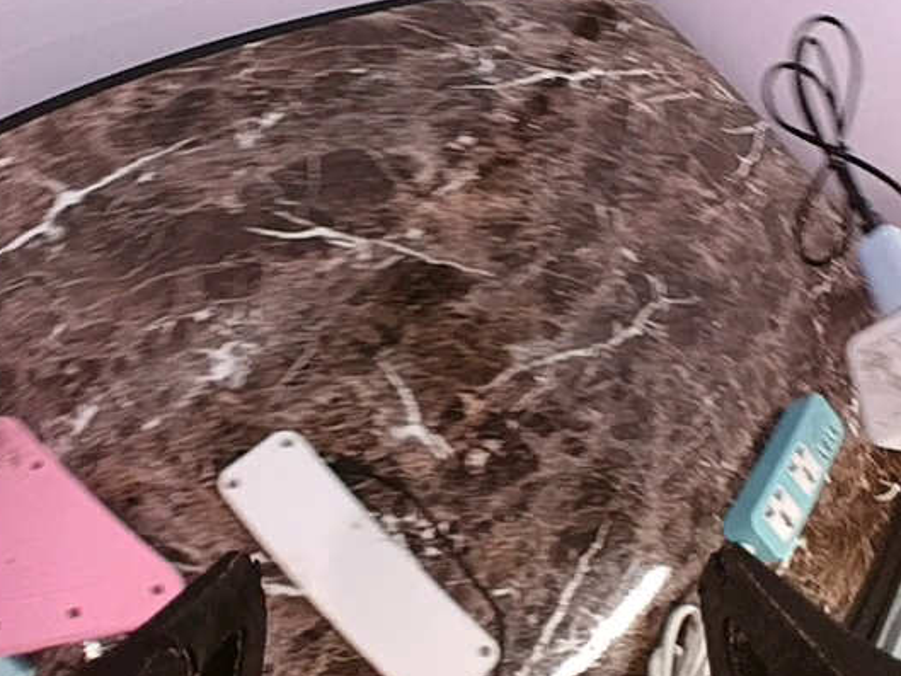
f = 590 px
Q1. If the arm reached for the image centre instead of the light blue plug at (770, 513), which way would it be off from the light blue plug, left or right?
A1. Left.

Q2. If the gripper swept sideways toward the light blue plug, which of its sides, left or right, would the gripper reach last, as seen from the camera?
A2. Right.

